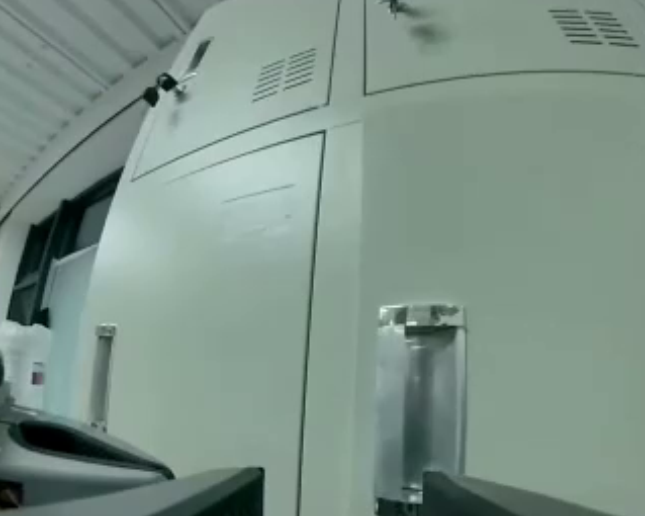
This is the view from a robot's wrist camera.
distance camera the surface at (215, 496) 5.6 centimetres
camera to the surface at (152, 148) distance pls 35.6 centimetres
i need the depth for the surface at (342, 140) 22.5 centimetres
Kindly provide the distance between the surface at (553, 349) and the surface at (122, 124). 239.5 centimetres
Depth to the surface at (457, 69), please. 21.4 centimetres
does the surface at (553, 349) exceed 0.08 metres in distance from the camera Yes
